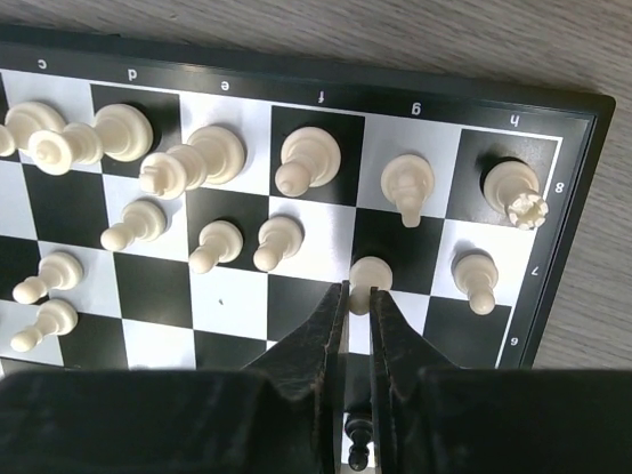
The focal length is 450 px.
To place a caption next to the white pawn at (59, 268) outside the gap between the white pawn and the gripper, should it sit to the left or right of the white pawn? left
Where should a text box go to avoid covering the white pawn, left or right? right
